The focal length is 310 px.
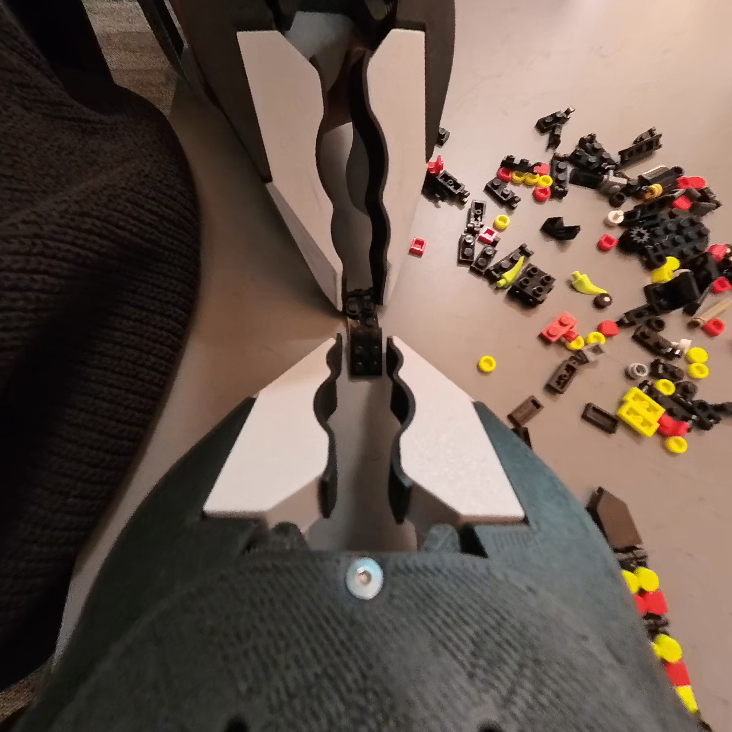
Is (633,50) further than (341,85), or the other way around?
(633,50)

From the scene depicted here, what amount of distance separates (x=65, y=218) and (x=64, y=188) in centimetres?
1.7

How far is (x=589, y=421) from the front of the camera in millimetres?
150

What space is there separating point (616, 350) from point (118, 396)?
24.0 cm

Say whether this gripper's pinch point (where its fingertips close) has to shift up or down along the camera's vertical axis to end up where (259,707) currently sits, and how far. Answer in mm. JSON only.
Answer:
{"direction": "down", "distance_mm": 57}

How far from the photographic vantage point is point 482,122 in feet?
0.64

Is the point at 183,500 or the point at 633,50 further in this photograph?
the point at 633,50

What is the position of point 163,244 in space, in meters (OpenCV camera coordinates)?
(-0.096, -0.057, 0.145)

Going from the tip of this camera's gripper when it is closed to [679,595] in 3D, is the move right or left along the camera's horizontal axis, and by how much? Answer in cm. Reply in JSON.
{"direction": "right", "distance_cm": 13.5}

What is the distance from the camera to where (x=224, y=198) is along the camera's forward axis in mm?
182

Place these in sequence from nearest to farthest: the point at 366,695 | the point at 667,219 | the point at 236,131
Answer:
the point at 366,695
the point at 236,131
the point at 667,219

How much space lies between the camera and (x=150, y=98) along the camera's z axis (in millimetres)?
1093

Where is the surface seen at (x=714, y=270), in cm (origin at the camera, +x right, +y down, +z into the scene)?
(17.9, -4.9, 15.7)

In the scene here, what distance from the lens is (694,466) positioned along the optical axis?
14.6 cm

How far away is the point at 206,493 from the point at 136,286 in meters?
0.12

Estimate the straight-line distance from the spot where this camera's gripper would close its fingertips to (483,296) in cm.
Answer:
7.0

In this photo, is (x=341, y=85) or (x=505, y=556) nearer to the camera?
(x=505, y=556)

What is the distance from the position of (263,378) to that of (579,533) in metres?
0.14

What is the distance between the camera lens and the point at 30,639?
129mm

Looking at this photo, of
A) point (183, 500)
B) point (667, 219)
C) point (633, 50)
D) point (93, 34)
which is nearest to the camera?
point (183, 500)

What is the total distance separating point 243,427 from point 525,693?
0.07m

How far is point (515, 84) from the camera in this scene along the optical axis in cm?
20.1

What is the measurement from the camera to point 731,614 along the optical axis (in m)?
0.13

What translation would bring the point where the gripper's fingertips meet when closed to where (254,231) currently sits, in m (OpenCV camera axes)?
(-0.064, -0.063, 0.024)

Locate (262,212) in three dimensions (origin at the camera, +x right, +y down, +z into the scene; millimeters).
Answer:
(-61, -90, 180)

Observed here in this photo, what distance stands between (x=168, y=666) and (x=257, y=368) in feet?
0.42

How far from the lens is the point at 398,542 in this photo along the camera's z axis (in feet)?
0.46
